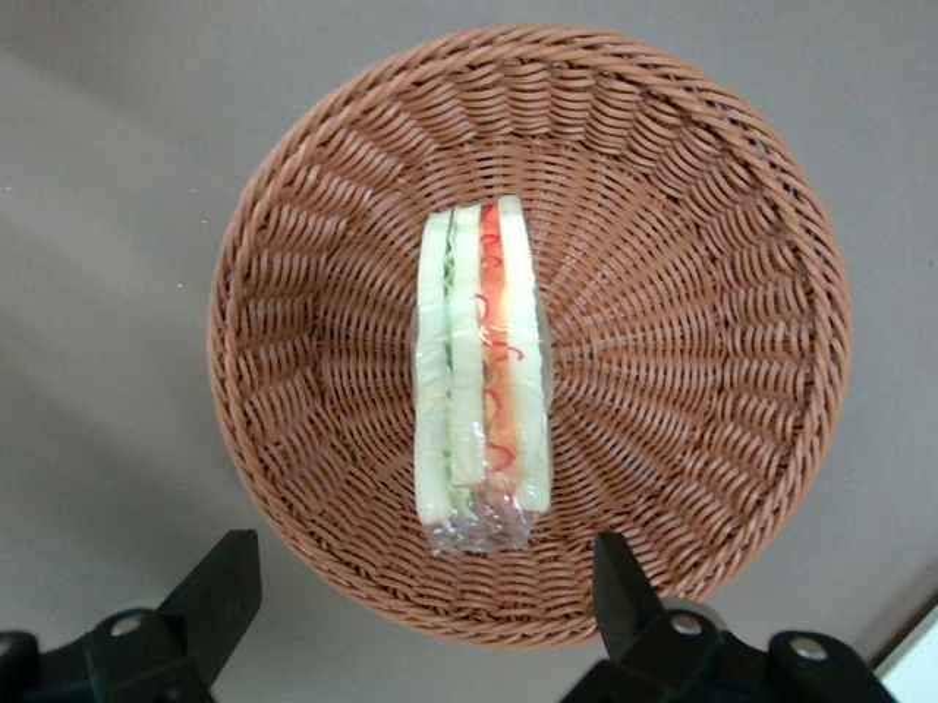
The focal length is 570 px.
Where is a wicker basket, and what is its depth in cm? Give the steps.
Location: (704, 220)
Opposite edges: (229, 445), (829, 222)
Span in pixels = sqrt((829 - 229)**2 + (445 - 222)**2) = 640 px
True span ~ 29.2 cm
Depth = focal length * true span / span in pixels = 570 * 29.2 / 640 = 26.0 cm
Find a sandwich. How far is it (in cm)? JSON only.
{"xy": [482, 381], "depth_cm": 21.8}
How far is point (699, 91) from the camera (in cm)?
23.3
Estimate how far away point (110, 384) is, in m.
0.331
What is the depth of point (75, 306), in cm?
32.2
